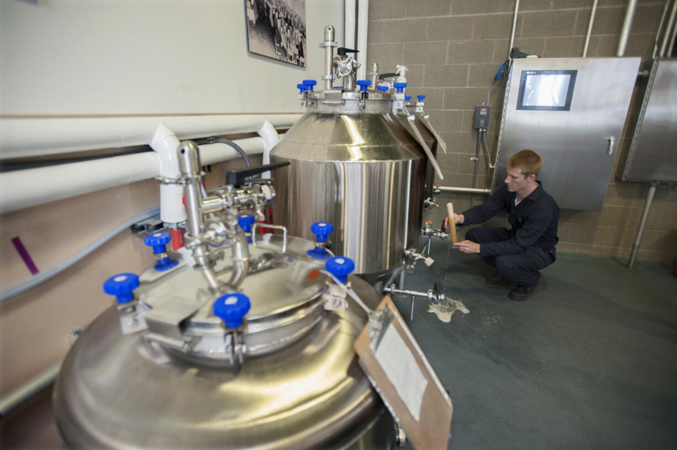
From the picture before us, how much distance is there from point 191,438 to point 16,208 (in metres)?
0.56

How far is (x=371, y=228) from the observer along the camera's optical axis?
1126mm

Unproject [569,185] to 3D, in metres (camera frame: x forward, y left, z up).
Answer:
(2.47, -1.74, 0.30)

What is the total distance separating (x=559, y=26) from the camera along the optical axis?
8.13ft

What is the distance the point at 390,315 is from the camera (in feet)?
2.11

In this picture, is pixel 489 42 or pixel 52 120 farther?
pixel 489 42

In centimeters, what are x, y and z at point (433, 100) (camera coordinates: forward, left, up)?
(287, -83, 109)

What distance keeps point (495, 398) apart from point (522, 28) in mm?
2650

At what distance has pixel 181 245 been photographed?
104cm

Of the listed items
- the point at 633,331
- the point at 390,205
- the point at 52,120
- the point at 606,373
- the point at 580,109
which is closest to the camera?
the point at 52,120

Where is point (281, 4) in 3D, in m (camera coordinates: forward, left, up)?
(1.72, 0.30, 1.16)

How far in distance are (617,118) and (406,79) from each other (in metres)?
1.57

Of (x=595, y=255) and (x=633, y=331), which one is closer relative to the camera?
(x=633, y=331)

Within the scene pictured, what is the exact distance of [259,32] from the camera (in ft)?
5.10

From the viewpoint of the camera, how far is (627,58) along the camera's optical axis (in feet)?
7.19

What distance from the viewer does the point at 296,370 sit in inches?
21.2

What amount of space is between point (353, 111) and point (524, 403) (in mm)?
1348

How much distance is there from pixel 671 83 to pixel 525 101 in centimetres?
93

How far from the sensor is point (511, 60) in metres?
2.37

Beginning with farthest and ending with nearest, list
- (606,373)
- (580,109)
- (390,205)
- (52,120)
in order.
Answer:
(580,109), (606,373), (390,205), (52,120)

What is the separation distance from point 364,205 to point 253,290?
0.59m

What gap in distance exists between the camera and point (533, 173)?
1.93 m

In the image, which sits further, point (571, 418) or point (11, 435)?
point (571, 418)
